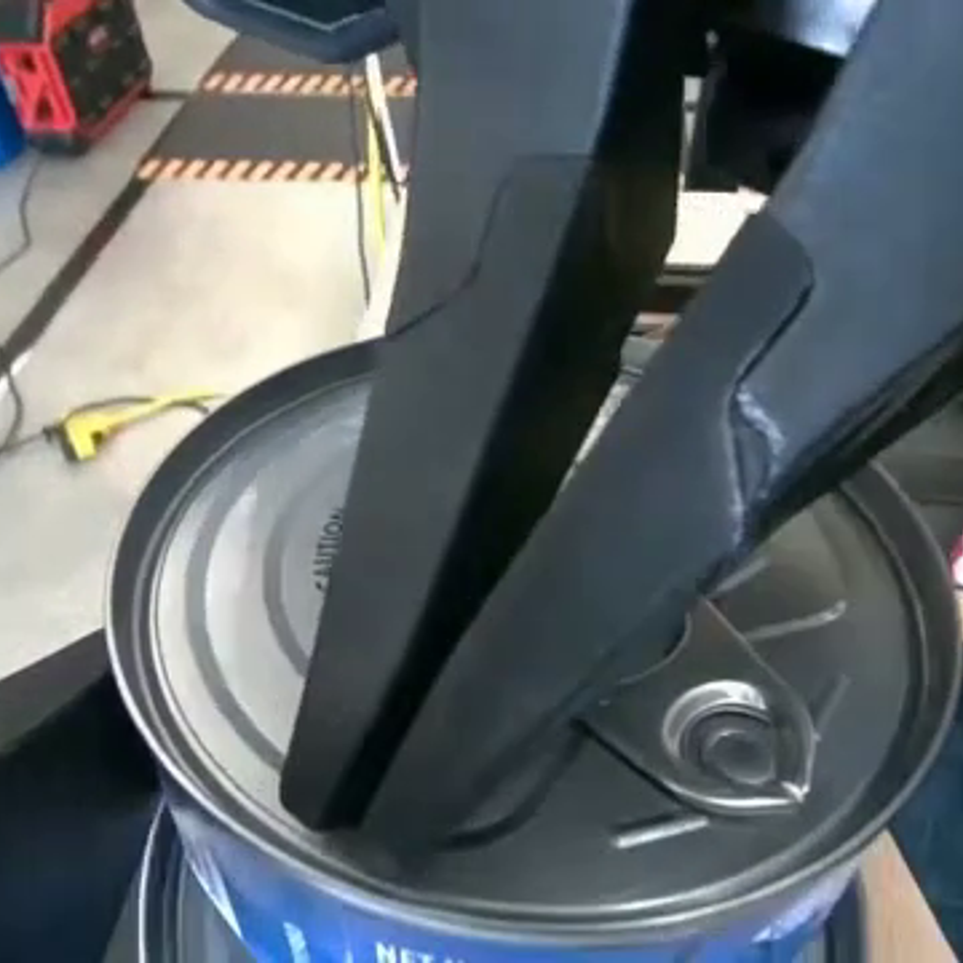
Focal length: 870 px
[INFO] the can at [643, 777] lateral offset: right: 0.8 cm
